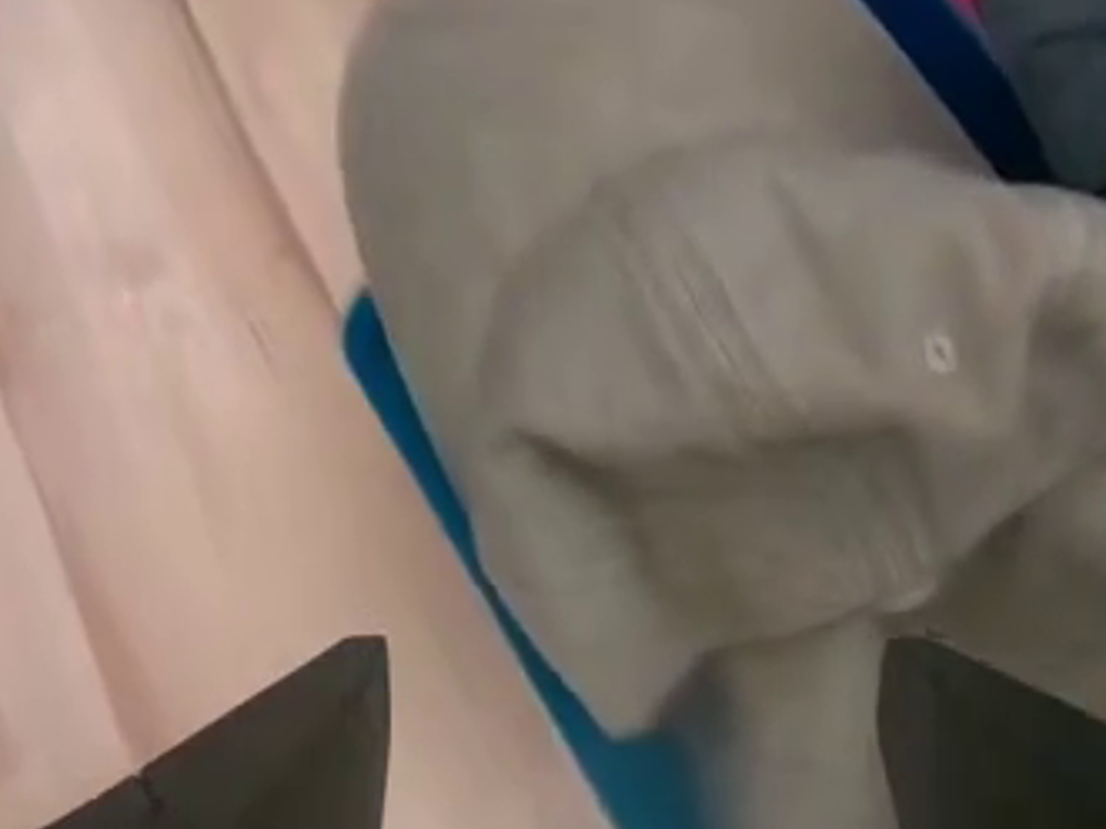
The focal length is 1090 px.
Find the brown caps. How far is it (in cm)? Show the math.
Pixel: (820, 392)
Edge pixels: (473, 522), (1093, 200)
Span in pixels = √((1093 - 473)² + (522 - 200)²) = 699 px
Physical span ≈ 14.5 cm
Distance from the camera = focal length · physical span / span in pixels = 1090 · 14.5 / 699 = 22.6 cm
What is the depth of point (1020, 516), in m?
0.265
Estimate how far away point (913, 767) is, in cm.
9.9
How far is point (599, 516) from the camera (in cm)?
24.5
